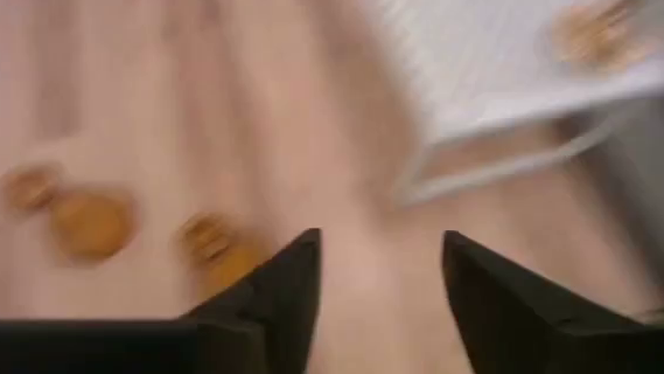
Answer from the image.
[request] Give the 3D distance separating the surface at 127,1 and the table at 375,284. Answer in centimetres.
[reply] about 42.9 centimeters
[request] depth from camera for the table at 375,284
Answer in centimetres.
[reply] about 33.9 centimeters
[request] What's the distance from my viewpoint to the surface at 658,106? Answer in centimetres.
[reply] about 41.1 centimeters
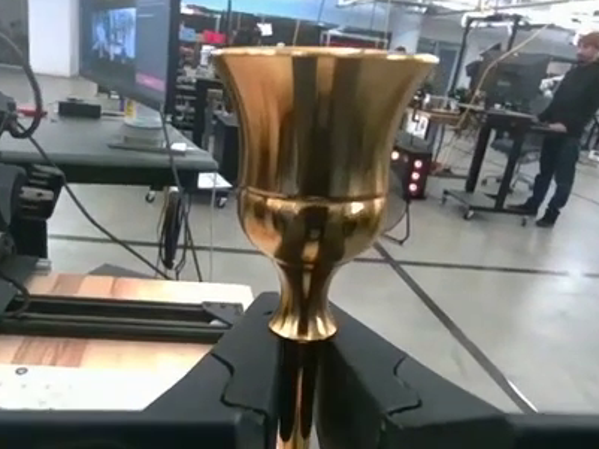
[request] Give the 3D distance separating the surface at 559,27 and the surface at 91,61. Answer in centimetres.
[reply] about 500.0 centimeters
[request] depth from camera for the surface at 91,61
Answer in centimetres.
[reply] about 112.9 centimeters
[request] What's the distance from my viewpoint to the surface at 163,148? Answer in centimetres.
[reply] about 104.7 centimeters
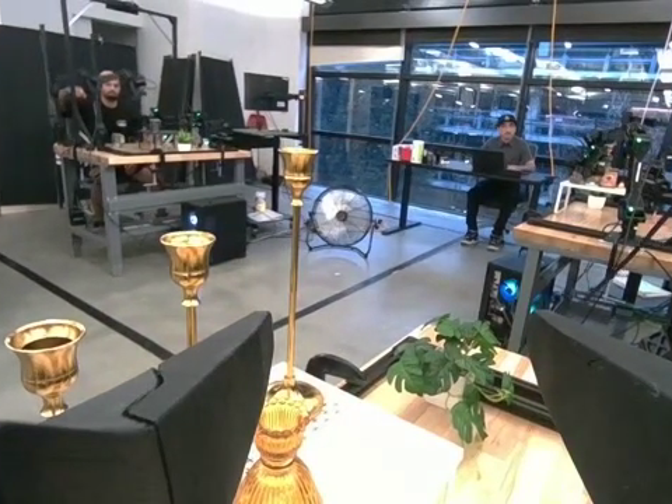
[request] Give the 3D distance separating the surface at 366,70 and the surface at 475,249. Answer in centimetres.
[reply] about 239.2 centimeters
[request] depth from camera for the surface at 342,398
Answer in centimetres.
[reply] about 45.6 centimeters
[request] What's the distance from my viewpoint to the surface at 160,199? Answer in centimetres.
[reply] about 358.6 centimeters
